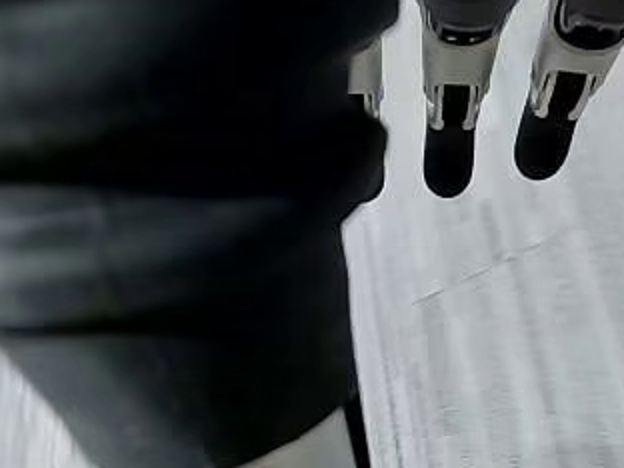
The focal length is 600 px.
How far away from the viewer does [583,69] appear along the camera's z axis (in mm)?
136

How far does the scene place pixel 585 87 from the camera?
14.3 centimetres

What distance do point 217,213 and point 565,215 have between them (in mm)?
663

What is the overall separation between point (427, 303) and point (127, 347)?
2.480ft

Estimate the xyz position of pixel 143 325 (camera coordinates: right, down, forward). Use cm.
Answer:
(-1.6, 0.9, 6.2)

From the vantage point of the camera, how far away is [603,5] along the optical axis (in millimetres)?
107

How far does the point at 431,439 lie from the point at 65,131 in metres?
0.748

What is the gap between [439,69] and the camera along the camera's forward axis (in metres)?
0.149

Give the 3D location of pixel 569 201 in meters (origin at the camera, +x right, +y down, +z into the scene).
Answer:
(0.289, -0.038, 0.653)

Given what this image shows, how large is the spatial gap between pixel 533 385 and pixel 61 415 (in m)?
0.642

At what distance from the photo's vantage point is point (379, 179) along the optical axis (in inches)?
2.88

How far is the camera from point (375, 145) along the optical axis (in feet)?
0.232

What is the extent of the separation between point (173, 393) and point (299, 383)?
1.3 cm

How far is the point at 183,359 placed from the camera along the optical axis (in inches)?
2.49

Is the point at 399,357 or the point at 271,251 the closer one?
the point at 271,251

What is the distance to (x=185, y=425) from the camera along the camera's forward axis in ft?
0.215

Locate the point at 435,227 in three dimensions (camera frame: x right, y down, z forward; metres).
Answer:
(0.167, -0.009, 0.816)

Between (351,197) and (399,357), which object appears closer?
(351,197)

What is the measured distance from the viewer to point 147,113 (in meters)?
0.055

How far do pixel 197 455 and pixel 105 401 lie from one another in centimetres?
1.1
